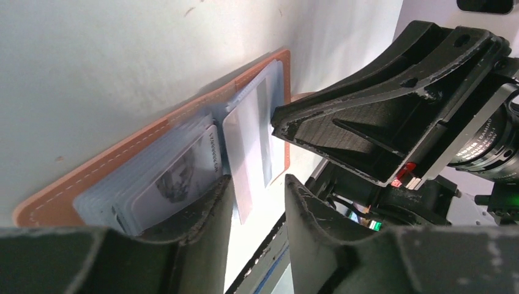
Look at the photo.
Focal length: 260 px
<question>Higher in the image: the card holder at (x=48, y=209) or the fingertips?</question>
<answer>the fingertips</answer>
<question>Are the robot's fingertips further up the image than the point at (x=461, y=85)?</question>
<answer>no</answer>
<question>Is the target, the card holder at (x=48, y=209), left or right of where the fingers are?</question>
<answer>left</answer>
